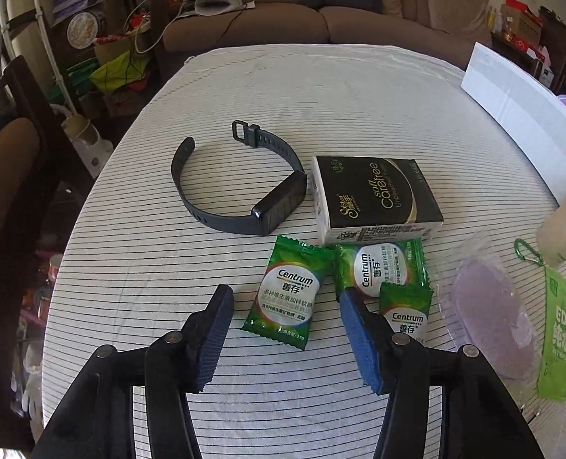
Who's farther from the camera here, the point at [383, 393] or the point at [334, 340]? point at [334, 340]
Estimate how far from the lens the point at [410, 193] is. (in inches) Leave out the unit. 5.2
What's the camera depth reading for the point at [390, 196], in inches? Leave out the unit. 5.1
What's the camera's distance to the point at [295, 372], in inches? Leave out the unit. 4.2
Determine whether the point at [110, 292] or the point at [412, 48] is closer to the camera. point at [110, 292]
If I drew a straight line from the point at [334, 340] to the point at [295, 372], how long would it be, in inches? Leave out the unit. 1.0
